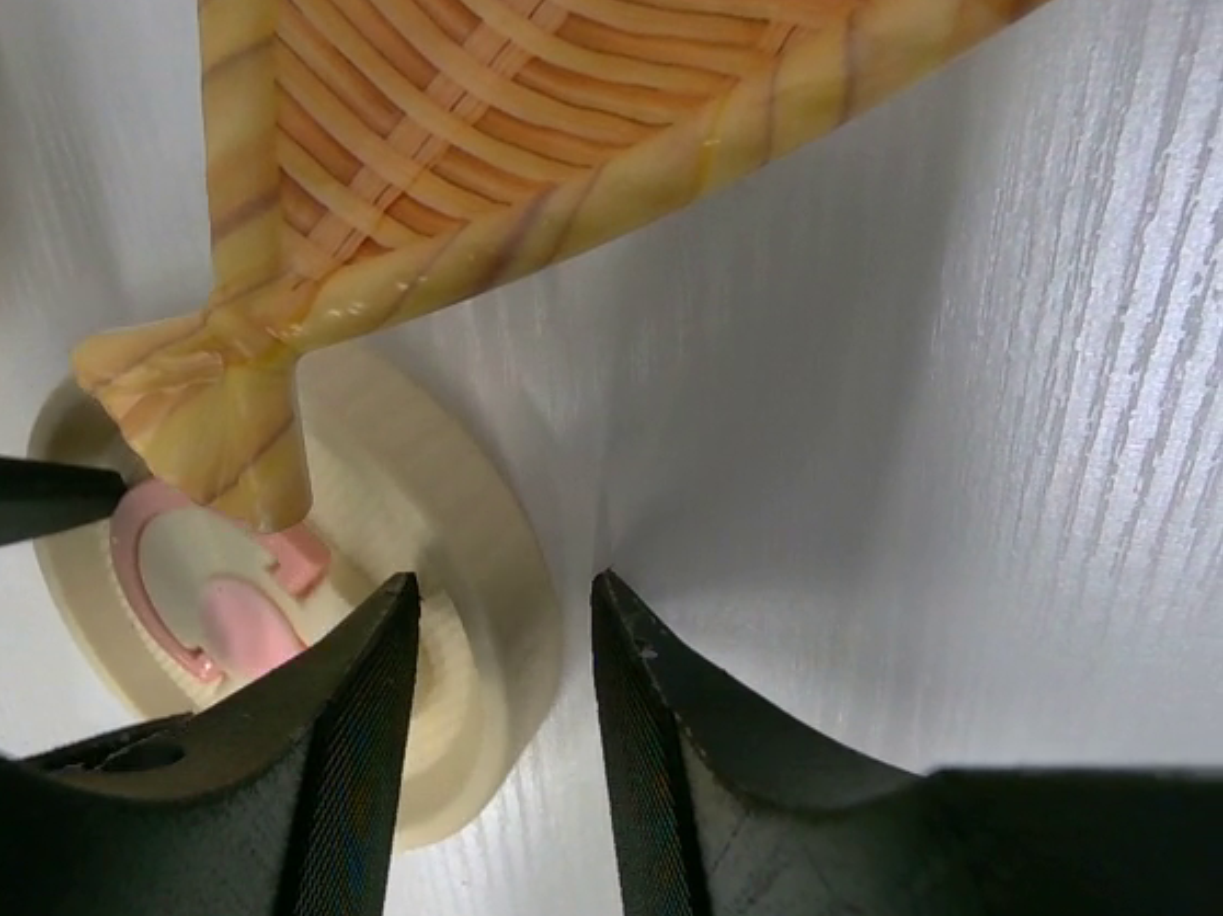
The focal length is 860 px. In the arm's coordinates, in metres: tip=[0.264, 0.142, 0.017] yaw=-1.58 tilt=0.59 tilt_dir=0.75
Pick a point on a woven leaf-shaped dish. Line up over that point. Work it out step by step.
Woven leaf-shaped dish: at (443, 112)
Going straight down, the gripper lands at: (502, 581)
Error right in the image ~ 0.005 m (as if seen from straight overhead; perspective puts the point's pixel left of the landing spot)
Error up in the image ~ 0.078 m
Image right, in the arm's axes = (cos(yaw), sin(yaw)) = (cos(-1.58), sin(-1.58)) = (-0.009, -1.000)
Image up, in the arm's axes = (-sin(yaw), cos(yaw)) = (1.000, -0.009)
Move = error right * image right + error up * image up = 0.005 * (-0.009, -1.000) + 0.078 * (1.000, -0.009) = (0.078, -0.006) m
Goal = tip + move = (0.264, 0.142) + (0.078, -0.006) = (0.342, 0.136) m
Length of the move = sqrt(0.078**2 + (-0.006)**2) = 0.078 m
Already lined up (within 0.02 m)? 0.078 >= 0.02, so no
